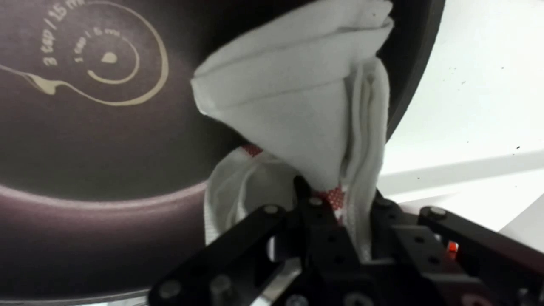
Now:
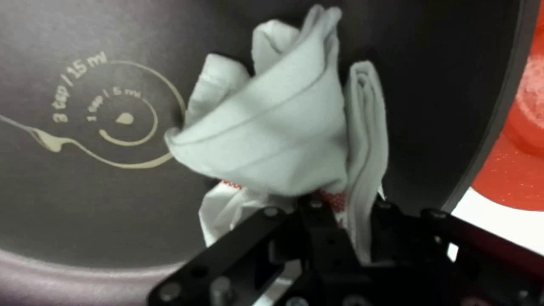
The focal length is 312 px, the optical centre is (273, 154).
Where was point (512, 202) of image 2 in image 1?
out of view
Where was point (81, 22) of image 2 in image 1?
out of view
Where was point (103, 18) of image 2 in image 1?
out of view
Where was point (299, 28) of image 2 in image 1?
out of view
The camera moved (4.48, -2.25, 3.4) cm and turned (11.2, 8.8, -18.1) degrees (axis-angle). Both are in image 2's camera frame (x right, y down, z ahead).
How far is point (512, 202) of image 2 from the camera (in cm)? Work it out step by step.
Same point in image 1: out of view, so can't triangulate
Estimated depth ≈ 21.5 cm
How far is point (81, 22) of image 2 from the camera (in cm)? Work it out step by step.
Same point in image 1: out of view, so can't triangulate
Estimated depth ≈ 11.9 cm
